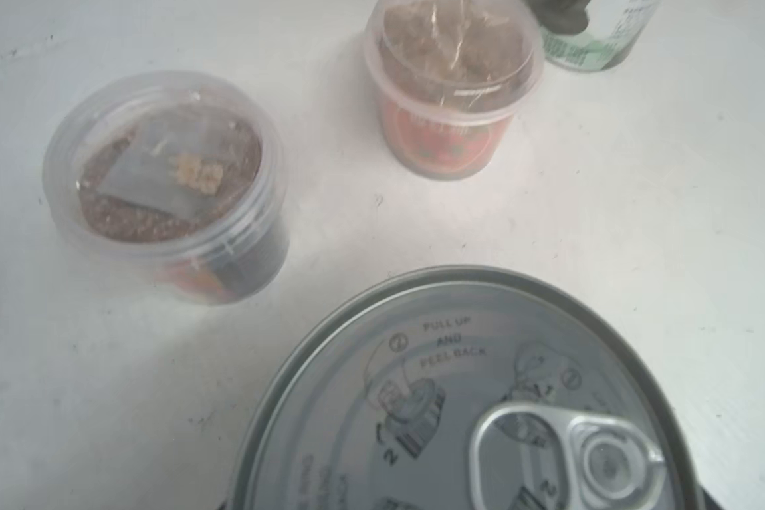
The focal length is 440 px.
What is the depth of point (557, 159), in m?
0.25
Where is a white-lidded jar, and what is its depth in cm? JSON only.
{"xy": [166, 154], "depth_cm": 15.0}
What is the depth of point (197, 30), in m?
0.25
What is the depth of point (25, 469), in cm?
15.7
